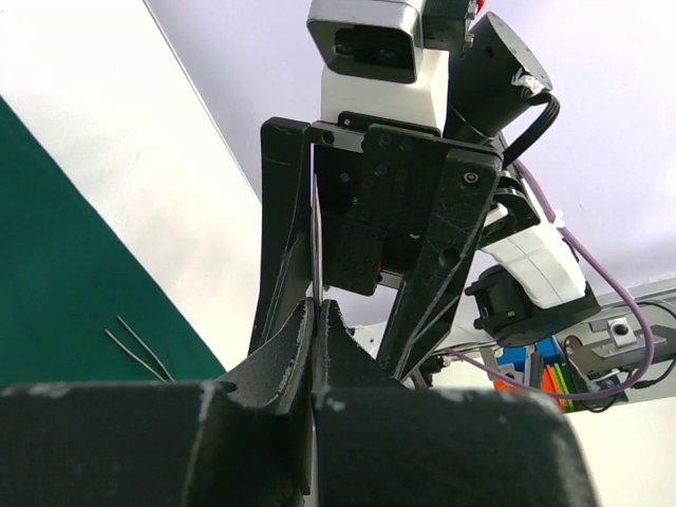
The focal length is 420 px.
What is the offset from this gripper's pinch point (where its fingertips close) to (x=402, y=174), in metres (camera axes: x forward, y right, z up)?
(0.041, 0.036, 0.055)

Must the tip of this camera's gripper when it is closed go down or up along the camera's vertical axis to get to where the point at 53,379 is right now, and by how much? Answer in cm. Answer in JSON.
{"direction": "down", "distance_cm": 8.5}

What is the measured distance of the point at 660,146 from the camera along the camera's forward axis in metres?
0.706

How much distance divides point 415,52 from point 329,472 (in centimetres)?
16.0

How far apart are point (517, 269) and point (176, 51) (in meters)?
0.687

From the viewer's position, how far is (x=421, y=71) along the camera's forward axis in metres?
0.172

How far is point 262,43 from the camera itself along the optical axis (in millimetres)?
712

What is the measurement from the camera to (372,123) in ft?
0.637

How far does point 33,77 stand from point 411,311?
463 millimetres

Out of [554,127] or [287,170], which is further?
[554,127]

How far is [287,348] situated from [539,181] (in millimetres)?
795

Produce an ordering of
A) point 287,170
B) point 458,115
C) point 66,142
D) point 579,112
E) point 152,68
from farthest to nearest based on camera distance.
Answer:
point 579,112 → point 152,68 → point 66,142 → point 458,115 → point 287,170

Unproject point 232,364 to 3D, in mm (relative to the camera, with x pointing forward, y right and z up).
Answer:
(574, -142, -147)

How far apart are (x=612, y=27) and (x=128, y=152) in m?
0.705

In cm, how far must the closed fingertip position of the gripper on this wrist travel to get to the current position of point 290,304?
5.4

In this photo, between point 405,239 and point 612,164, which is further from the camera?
point 612,164

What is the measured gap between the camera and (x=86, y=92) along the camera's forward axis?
0.476 meters

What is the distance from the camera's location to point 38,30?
44.2 cm

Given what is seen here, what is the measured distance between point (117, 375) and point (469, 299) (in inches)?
16.03

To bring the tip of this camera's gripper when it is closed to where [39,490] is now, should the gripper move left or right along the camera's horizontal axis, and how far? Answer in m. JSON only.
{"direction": "left", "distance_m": 0.016}

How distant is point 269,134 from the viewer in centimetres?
18.7

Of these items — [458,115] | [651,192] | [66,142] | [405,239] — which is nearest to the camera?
[405,239]

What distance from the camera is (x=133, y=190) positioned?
1.640 ft

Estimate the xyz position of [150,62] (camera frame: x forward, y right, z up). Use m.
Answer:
(0.607, -0.274, 0.288)

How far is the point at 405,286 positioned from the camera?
18.3cm

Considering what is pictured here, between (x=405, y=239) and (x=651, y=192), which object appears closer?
(x=405, y=239)

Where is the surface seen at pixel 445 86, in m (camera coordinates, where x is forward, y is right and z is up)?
(0.190, 0.050, 0.079)
